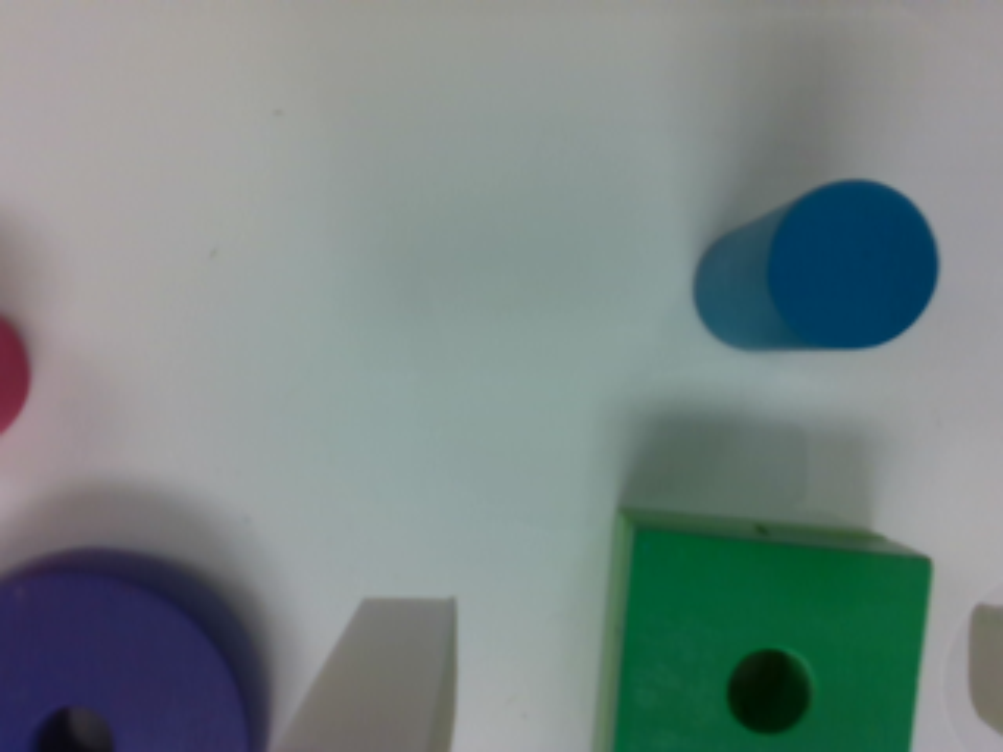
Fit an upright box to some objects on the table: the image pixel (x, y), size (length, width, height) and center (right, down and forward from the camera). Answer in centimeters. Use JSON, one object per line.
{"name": "blue cylinder", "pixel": [854, 264], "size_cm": [2.8, 2.7, 6.0], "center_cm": [5.7, -1.9, 19.1]}

